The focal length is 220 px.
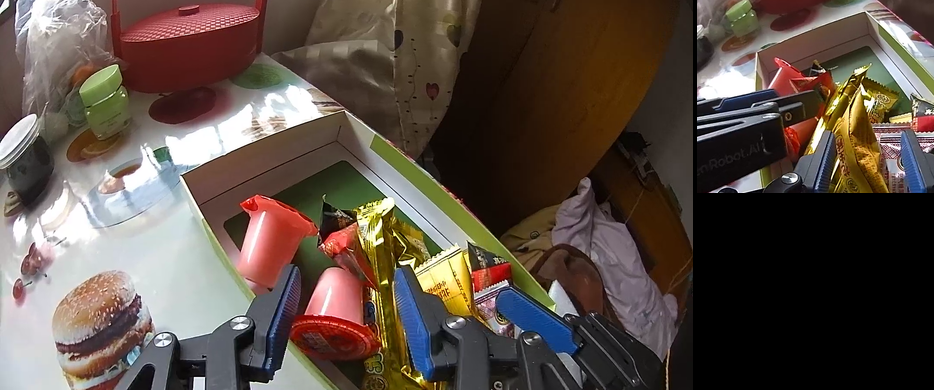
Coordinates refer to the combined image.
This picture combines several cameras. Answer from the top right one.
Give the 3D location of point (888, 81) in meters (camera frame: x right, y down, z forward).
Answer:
(0.073, -0.015, 0.208)

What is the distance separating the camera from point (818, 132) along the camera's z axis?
0.538 feet

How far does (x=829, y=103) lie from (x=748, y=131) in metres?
0.11

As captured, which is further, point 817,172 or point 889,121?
point 889,121

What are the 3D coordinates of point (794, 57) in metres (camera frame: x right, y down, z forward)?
(-0.028, -0.048, 0.275)

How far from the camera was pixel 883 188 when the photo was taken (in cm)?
10.7

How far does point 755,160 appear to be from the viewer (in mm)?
82

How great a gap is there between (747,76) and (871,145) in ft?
0.76

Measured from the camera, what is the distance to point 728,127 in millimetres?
87

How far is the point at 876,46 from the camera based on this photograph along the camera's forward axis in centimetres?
24.9

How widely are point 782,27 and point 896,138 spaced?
0.32 meters

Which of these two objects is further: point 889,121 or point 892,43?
point 892,43

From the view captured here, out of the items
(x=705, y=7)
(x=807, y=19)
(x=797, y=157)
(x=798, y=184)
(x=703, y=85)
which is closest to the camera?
(x=798, y=184)

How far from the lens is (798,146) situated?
160 millimetres

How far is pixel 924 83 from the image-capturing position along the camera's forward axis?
16.5cm

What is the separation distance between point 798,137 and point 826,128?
2.3 centimetres

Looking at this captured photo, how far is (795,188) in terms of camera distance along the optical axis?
80 mm
